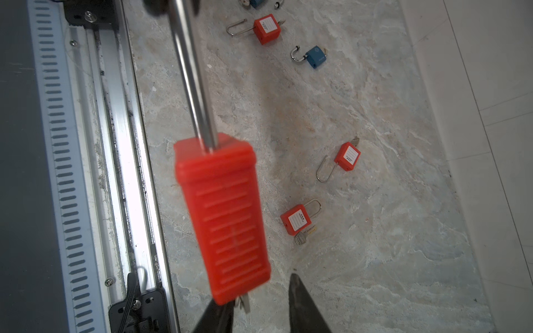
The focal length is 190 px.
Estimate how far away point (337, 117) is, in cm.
43.0
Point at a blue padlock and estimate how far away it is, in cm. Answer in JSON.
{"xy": [315, 56], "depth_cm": 41.8}
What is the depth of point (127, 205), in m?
0.295
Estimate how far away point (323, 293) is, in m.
0.366
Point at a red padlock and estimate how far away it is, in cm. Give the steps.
Location: (295, 219)
Edges: (296, 205), (308, 225)
Apparent size = √((308 - 296)² + (225 - 205)²) = 23 px
Actual size ≈ 4.3 cm
Distance from the camera = focal length · actual size / apparent size = 190 · 4.3 / 23 = 35.5 cm
